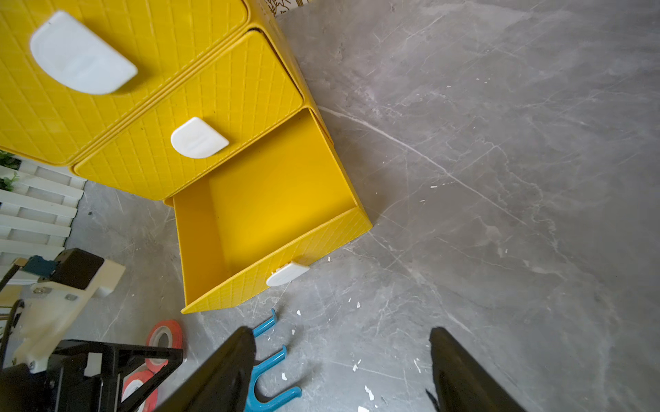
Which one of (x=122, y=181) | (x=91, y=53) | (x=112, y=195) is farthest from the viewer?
(x=112, y=195)

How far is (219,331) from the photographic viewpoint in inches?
10.36

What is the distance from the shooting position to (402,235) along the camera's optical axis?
0.229 metres

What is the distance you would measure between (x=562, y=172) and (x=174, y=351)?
422mm

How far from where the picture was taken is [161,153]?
204 millimetres

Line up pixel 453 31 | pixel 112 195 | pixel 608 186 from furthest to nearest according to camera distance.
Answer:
pixel 112 195
pixel 453 31
pixel 608 186

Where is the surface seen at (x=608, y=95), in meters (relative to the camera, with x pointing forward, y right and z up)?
(0.206, 0.242, 0.093)

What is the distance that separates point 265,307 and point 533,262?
25.4 cm

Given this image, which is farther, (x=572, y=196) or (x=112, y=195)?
(x=112, y=195)

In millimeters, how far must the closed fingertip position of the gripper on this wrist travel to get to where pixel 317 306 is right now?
147

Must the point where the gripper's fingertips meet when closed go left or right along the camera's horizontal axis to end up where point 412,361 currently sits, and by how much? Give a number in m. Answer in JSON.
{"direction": "right", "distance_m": 0.063}

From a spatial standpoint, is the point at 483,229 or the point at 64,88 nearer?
the point at 64,88

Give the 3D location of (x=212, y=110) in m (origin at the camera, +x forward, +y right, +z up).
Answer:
(0.190, -0.102, 0.075)

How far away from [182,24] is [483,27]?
306 millimetres

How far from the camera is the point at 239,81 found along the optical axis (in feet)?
0.588

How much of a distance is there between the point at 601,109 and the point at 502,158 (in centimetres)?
8.7

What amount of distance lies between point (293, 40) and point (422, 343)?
427 millimetres

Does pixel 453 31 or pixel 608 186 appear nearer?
pixel 608 186

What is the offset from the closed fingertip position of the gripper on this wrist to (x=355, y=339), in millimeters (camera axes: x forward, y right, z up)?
(119, 16, -63)

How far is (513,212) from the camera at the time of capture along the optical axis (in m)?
0.204

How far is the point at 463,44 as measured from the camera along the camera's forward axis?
270 mm

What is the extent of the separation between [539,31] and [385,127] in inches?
7.17

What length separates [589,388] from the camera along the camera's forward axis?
0.157 m

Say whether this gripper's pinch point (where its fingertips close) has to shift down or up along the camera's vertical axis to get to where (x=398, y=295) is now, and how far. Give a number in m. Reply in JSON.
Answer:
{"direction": "down", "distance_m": 0.024}

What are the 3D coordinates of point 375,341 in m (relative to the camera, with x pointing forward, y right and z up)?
(0.208, 0.034, -0.112)

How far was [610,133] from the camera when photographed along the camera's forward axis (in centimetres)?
19.7

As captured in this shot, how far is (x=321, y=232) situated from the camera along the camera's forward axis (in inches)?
7.61
